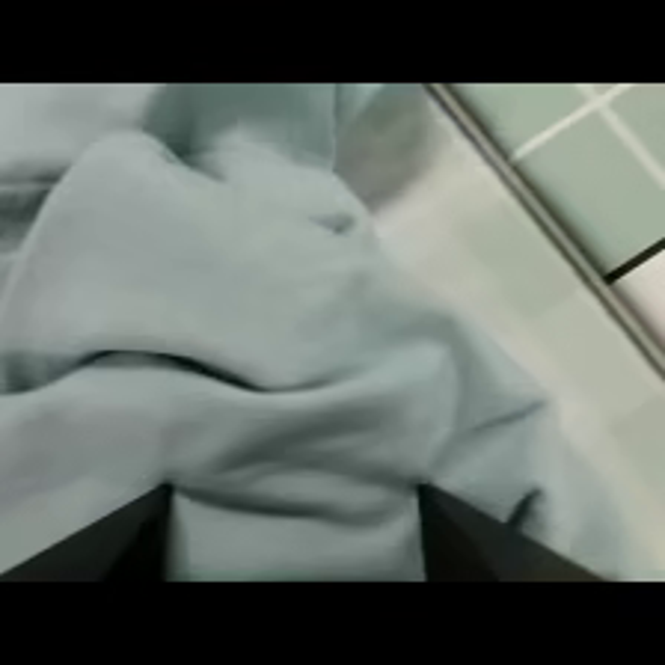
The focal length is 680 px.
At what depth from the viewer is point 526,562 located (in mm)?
140
